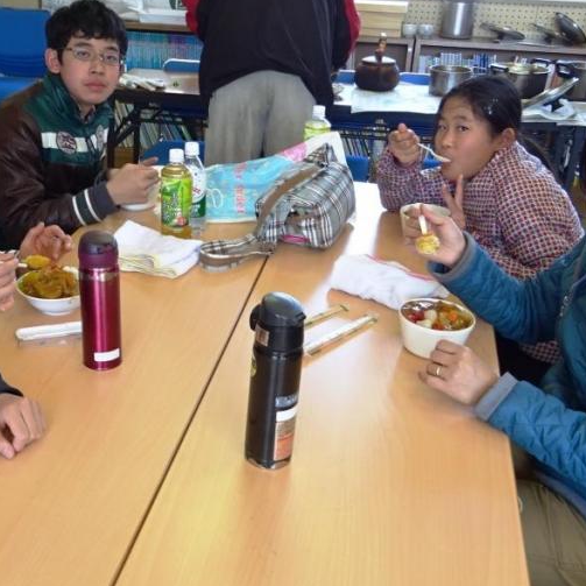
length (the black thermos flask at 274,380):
0.2 m
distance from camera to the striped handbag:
1.9 m
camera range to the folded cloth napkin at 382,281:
1.7 m
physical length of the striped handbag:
0.3 m
